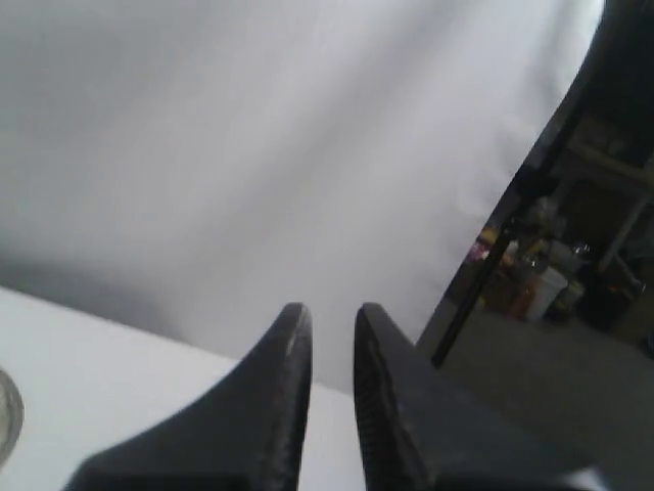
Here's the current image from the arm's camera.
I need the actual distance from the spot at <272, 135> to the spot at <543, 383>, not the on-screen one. 2477 millimeters
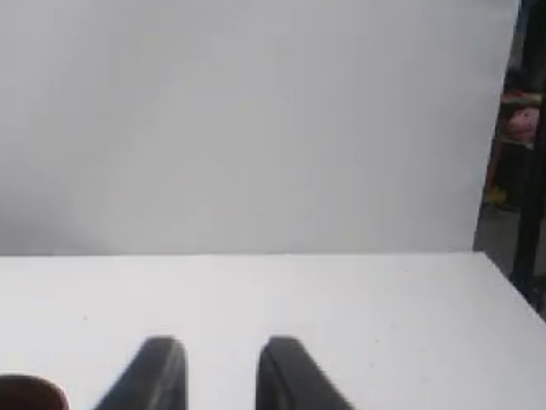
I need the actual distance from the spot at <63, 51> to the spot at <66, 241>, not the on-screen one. 180 millimeters
